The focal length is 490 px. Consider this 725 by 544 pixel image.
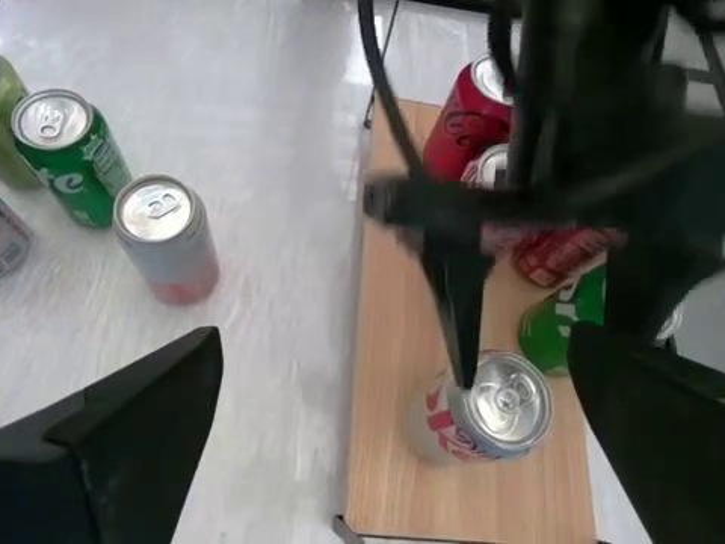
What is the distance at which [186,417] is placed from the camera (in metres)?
0.088

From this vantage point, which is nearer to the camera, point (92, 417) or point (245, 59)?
point (92, 417)

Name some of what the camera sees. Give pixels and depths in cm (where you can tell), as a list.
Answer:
- red can (468, 102): 38.1 cm
- green can (564, 330)

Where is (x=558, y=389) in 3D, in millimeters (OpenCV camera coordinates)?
(168, 101, 424)

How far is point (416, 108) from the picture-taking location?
50.6cm

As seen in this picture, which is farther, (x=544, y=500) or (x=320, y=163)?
(x=320, y=163)

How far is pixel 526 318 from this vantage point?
1.383ft

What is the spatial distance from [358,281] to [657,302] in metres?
0.283

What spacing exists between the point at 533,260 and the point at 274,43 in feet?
1.288

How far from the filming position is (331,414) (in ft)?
1.421

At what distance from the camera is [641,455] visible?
8.5 centimetres

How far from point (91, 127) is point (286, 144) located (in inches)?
8.35

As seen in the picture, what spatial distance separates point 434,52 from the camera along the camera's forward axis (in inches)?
24.13

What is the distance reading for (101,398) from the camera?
0.234 ft

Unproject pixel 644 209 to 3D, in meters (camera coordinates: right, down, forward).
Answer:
(0.103, -0.023, 0.180)

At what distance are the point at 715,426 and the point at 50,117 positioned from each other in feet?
1.365

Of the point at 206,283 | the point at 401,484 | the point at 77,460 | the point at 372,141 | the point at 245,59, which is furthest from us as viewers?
the point at 245,59

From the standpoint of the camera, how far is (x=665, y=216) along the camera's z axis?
17.6 cm
